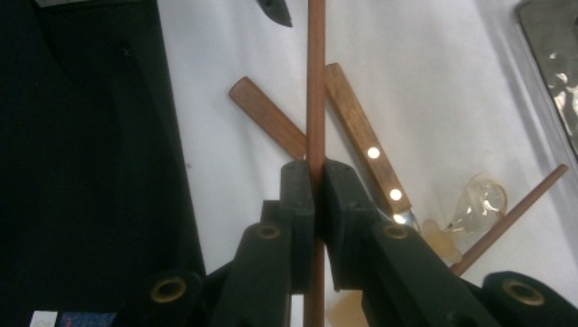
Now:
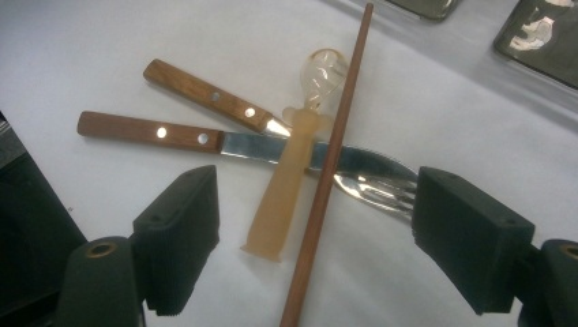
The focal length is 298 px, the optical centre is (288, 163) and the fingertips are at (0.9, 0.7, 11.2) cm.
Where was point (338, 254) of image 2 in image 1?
out of view
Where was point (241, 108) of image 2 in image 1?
[391, 184]
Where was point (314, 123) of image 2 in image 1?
[445, 250]
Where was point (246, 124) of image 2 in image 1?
[384, 201]
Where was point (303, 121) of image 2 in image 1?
[437, 243]
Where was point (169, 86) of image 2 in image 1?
[336, 106]
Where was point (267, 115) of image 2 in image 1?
[408, 207]
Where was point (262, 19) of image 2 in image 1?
[452, 85]
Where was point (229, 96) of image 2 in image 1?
[386, 161]
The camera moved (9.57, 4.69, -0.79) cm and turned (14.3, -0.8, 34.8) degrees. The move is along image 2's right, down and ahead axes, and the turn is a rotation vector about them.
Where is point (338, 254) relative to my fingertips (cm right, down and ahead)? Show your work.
In image 1: out of view, so can't triangulate
Depth by eye ≈ 14.5 cm
Right of the camera = (x − centre x) × depth / focal length = (338 − 288) × 14.5 / 298 = 2.4 cm
Down from the camera = (y − centre y) × depth / focal length = (254 − 163) × 14.5 / 298 = 4.4 cm
From the fingertips = (right, down, depth) − fingertips = (2.4, 4.4, 14.5) − (0.9, 0.7, 11.2) = (1.5, 3.7, 3.3) cm
Would closing now pinch that exact spot? no
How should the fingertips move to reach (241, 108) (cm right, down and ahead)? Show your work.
In image 1: (391, 184)
Lens distortion: small
With the camera's turn undone = (391, 184) rotated by (-14.3, 0.8, -34.8) degrees = (413, 190)
Parallax in x = 413 − 241 = 172 px
Pixels from centre = 413 − 288 = 125 px
Depth = (focal length × move right − pixels from centre × move ahead) / parallax = (298 × 9.57 − 125 × (-0.79)) / 172 = (2851.86 − (-98.75)) / 172 = 2950.61 / 172 = 17.2 cm
Right of the camera = (x − centre x) × depth / focal length = (241 − 288) × 17.2 / 298 = -2.7 cm
Down from the camera = (y − centre y) × depth / focal length = (108 − 163) × 17.2 / 298 = -3.2 cm
From the fingertips = (right, down, depth) − fingertips = (-2.7, -3.2, 17.2) − (0.9, 0.7, 11.2) = (-3.6, -3.9, 6.0) cm
Would closing now pinch that exact spot? no
